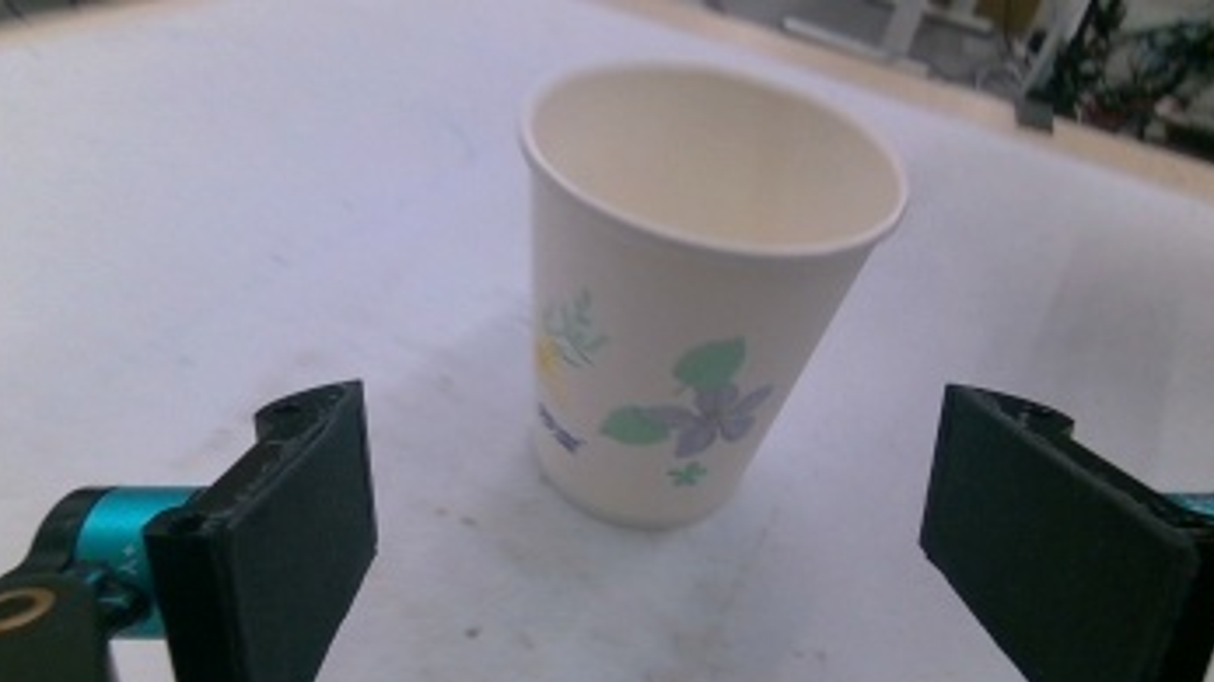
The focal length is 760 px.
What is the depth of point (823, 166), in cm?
15.1
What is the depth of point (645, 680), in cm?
14.7
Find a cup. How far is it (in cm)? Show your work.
Location: (718, 194)
Opposite edges: (710, 68), (725, 498)
Size in pixels = √((725 - 710)² + (498 - 68)²) = 430 px
True size ≈ 9.2 cm
Distance from the camera = focal length · true size / size in pixels = 760 · 9.2 / 430 = 16.3 cm
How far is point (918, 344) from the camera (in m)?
0.24
